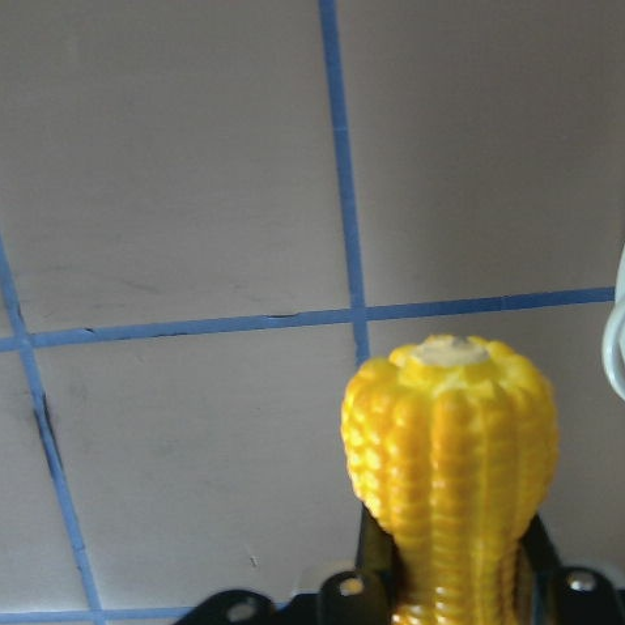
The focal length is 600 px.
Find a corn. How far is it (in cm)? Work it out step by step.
Location: (450, 434)
Opposite edges: (352, 481), (549, 481)
Size in pixels = 549 - 352 = 197 px
Physical size ~ 4.5 cm
Distance = focal length * physical size / size in pixels = 600 * 4.5 / 197 = 13.7 cm
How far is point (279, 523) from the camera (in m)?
0.464
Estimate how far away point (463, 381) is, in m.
0.133
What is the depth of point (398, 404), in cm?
13.0
